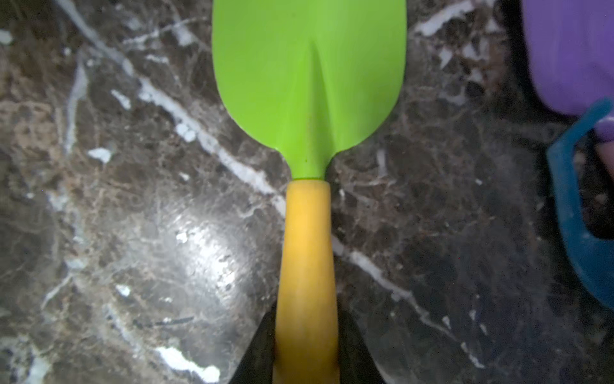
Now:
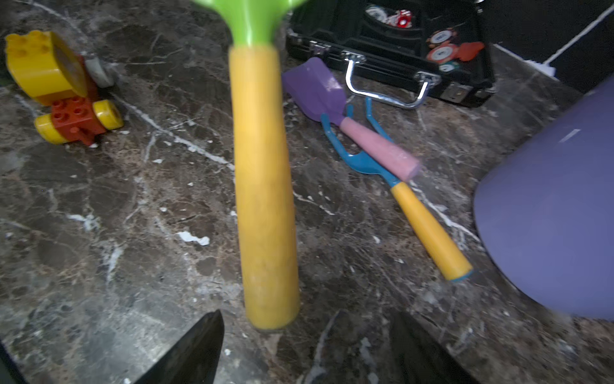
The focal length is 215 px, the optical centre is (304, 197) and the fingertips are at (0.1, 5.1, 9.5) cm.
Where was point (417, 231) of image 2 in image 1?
out of view
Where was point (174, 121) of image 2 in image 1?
[134, 19]
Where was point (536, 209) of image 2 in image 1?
out of view
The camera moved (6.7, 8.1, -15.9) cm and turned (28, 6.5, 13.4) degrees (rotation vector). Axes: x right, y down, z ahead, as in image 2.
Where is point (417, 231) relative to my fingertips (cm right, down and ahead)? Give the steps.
Same point in image 1: out of view, so can't triangulate
Depth ≈ 22.1 cm
Right of the camera ≈ 11.7 cm
Down from the camera ≈ 3.3 cm
Offset = (right, down, depth) - fingertips = (11.7, 3.3, 22.1) - (0.1, 5.1, 9.5) = (11.6, -1.8, 12.6) cm
Between the fingers? no
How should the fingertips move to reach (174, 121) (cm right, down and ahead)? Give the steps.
Same point in image 1: (134, 19)
Lens distortion: small
With the camera's turn undone = (134, 19) rotated by (-28, -6.5, -13.4) degrees = (108, 182)
Parallax in x = 108 - 174 = -66 px
Pixels from centre = 108 - 304 = -196 px
Depth = (focal length * move right - pixels from centre * move ahead) / parallax = (215 * 6.7 - (-196) * (-15.9)) / (-66) = (1440.5 - 3116.4) / (-66) = -1675.9 / (-66) = 25.4 cm
Right of the camera ≈ -15.3 cm
Down from the camera ≈ -8.4 cm
Offset = (right, down, depth) - fingertips = (-15.3, -8.4, 25.4) - (0.1, 5.1, 9.5) = (-15.4, -13.5, 15.9) cm
Between the fingers? no
